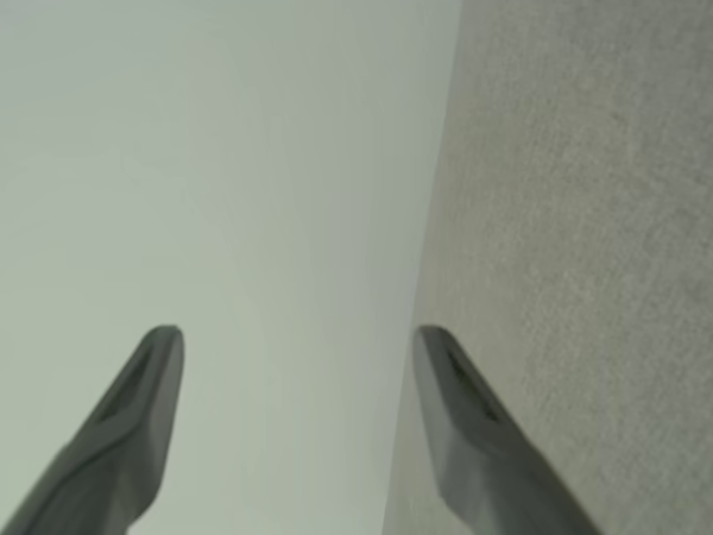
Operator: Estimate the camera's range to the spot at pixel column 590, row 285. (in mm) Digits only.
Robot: 219
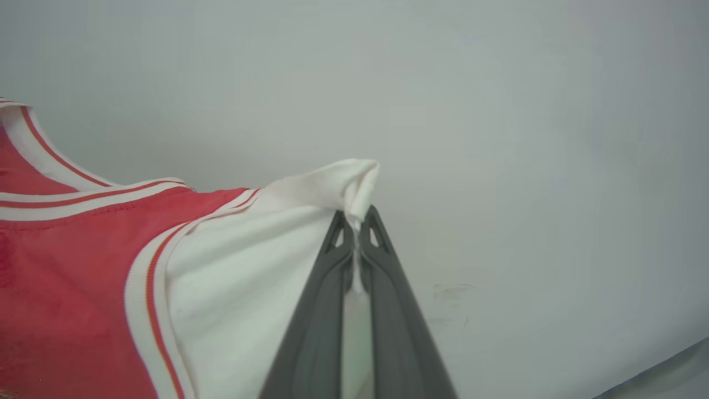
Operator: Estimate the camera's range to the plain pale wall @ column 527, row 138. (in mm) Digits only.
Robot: 377
